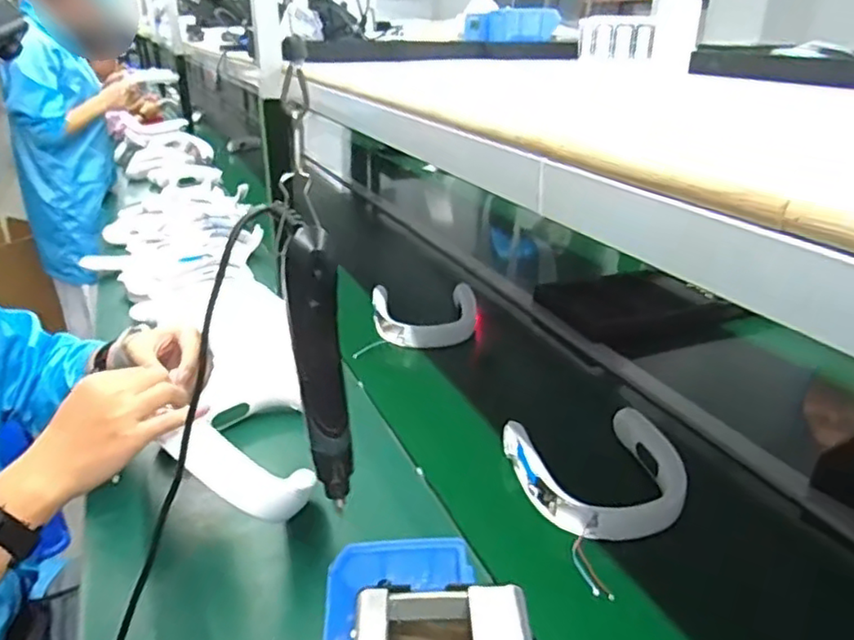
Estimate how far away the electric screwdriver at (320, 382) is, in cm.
46.9
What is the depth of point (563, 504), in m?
0.810
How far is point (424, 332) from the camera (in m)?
1.249
